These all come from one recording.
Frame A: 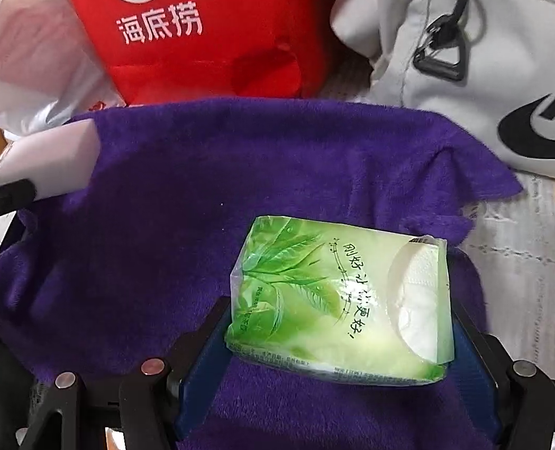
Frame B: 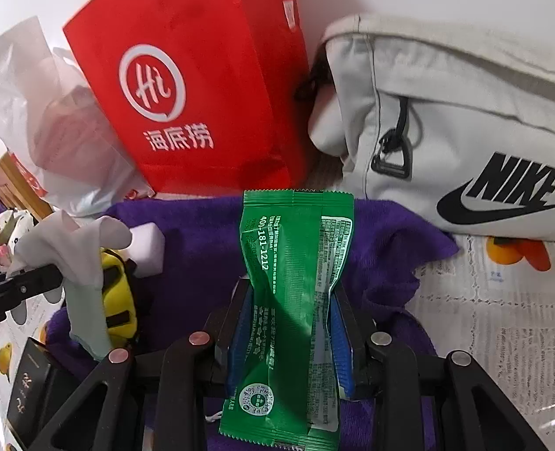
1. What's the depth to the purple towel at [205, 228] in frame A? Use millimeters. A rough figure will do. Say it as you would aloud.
two hundred five millimetres
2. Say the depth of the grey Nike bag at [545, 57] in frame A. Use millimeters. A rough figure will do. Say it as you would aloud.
one hundred ten millimetres
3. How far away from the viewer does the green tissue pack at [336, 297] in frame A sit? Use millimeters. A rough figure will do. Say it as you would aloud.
one hundred two millimetres
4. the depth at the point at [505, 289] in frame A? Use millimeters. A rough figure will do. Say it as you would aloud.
one hundred forty-seven millimetres
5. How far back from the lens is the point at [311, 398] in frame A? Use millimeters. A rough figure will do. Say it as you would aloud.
one hundred thirty-six millimetres
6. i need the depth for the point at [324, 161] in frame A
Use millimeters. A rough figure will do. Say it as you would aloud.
two hundred seven millimetres
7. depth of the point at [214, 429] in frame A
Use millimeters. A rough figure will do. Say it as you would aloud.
one hundred thirty-seven millimetres
